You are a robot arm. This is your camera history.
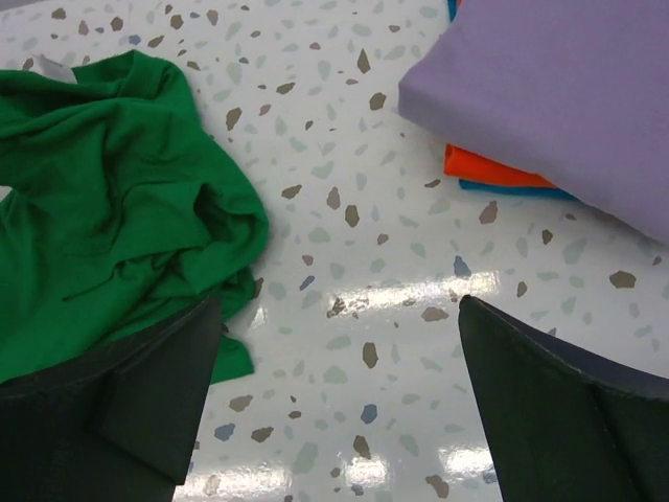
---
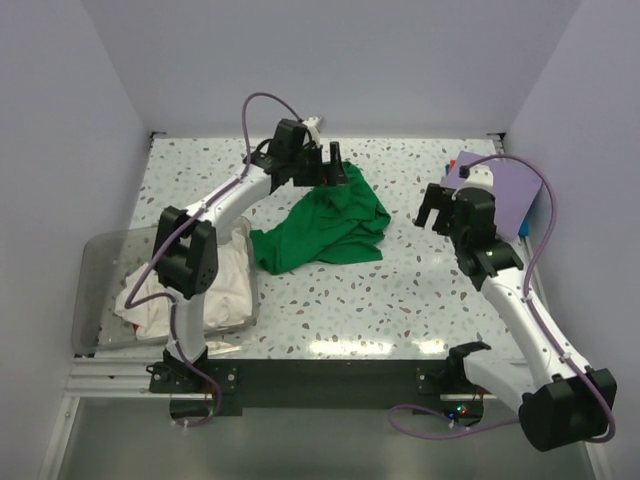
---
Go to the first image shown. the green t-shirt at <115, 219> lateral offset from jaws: left: 19.1 cm
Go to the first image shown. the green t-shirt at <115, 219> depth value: 34.5 cm
